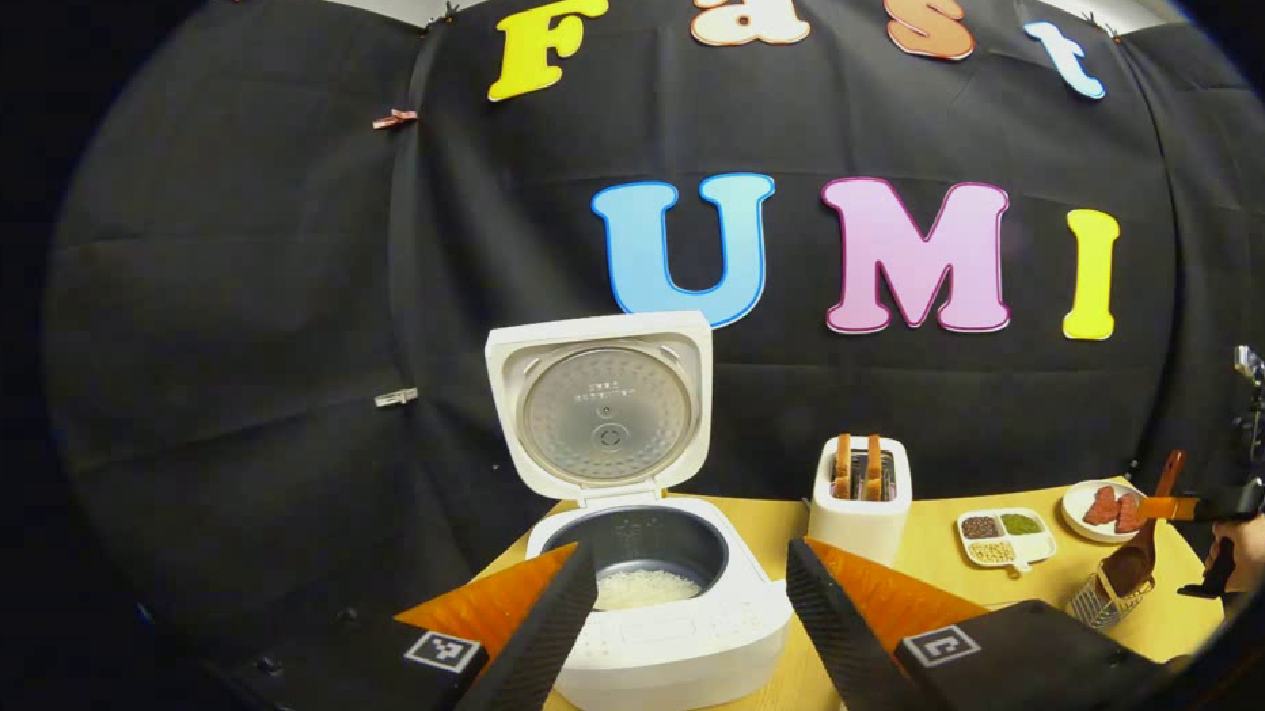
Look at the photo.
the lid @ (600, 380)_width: 23.6 cm
